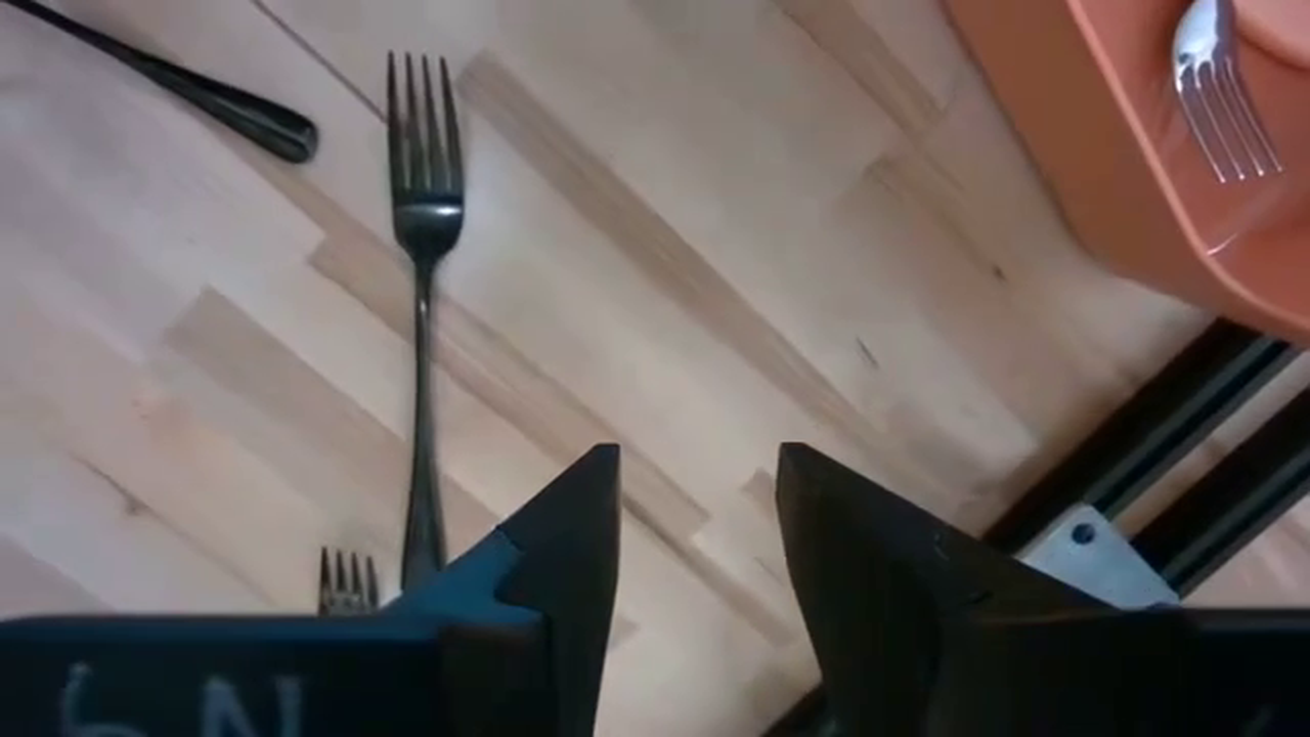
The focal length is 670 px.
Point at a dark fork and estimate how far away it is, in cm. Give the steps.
Position in the image: (348, 584)
Edges: (320, 582), (375, 582)
Apparent size = 375 - 320 = 55 px
Actual size ~ 2.2 cm
Distance = focal length * actual size / apparent size = 670 * 2.2 / 55 = 26.8 cm
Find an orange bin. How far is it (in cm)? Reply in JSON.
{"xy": [1075, 78], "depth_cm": 18.4}
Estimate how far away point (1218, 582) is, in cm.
28.0
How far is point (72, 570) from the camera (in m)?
0.265
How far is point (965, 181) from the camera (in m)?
0.251
